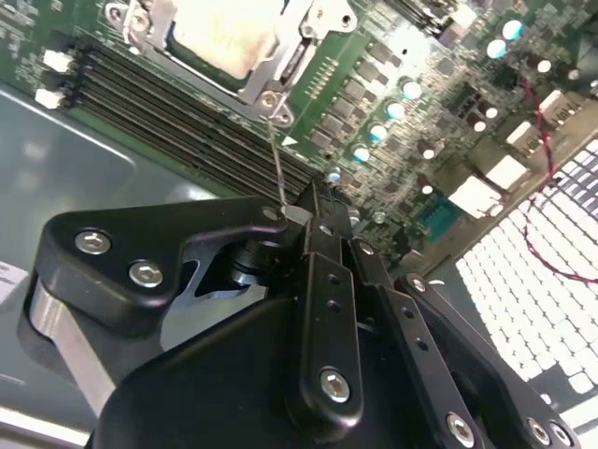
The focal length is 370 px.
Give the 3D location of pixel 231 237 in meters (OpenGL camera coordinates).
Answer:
(-0.017, -0.004, -0.097)

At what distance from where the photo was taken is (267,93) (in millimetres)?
187

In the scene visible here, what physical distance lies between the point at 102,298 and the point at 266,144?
15.5 centimetres

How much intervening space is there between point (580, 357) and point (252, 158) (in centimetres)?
17.1

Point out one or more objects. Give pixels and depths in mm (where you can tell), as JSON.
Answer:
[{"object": "silvery cpu cover", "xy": [301, 45], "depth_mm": 176}, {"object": "thin wire cpu locking lever", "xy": [277, 158]}]

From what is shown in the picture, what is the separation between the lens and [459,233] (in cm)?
21.0

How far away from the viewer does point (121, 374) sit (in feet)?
0.201

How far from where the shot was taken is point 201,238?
0.288 feet

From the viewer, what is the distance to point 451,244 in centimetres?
21.1

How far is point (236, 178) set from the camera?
219 mm

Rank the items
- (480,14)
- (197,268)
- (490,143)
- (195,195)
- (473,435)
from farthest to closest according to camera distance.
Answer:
(195,195) → (490,143) → (480,14) → (197,268) → (473,435)

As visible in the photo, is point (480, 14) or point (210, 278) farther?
point (480, 14)

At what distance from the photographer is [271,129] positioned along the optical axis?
20.3 cm

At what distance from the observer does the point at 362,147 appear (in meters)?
0.201

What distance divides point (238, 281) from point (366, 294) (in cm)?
3.6

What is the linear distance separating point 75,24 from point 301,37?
0.360 ft

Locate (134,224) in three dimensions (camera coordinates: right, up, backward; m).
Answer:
(-0.035, 0.000, -0.079)
